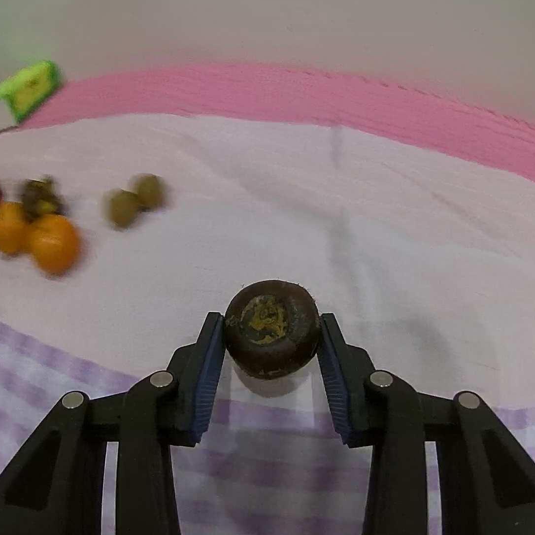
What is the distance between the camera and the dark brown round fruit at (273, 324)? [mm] Roughly 107 mm.
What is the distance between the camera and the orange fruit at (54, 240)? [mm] Roughly 149 mm.
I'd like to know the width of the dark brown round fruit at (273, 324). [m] Maybe 0.036 m.
